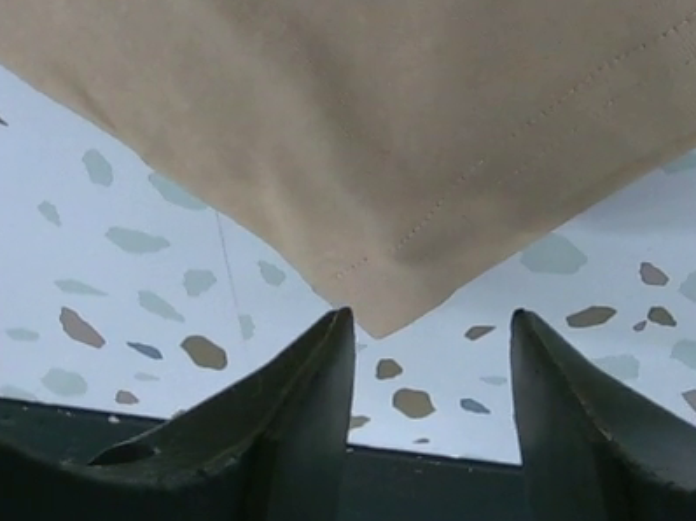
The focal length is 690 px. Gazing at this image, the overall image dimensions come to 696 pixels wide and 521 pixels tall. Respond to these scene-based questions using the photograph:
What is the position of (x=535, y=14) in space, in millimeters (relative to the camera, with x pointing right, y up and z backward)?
(35, 46, -124)

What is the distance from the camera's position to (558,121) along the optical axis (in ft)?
0.459

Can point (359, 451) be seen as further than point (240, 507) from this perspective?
Yes

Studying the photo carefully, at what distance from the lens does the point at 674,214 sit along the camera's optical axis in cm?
15.2

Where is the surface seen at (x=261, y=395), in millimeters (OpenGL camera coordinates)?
(-12, -19, -98)

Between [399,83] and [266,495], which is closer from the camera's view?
[266,495]

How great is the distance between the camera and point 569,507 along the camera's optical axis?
0.082m

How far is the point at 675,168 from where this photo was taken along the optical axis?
0.466 feet

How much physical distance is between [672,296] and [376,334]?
3.35 inches

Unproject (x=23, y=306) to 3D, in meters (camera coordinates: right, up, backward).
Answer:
(-0.101, -0.014, -0.231)

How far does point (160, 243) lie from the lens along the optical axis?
0.195 meters

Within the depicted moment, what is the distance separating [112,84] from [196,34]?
2.6 cm

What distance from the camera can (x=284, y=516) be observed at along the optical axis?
3.23 inches

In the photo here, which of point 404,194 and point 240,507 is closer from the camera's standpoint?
point 240,507

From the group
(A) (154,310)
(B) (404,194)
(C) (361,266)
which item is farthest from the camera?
(A) (154,310)

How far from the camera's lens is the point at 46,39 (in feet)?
0.495

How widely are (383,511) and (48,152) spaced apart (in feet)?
0.643

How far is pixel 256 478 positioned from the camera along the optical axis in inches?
2.81

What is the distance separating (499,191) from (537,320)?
0.125 feet

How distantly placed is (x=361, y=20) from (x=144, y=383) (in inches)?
6.69

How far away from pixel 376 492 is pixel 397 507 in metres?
0.014

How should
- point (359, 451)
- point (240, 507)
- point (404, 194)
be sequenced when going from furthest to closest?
1. point (359, 451)
2. point (404, 194)
3. point (240, 507)

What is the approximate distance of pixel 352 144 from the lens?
15.6 cm
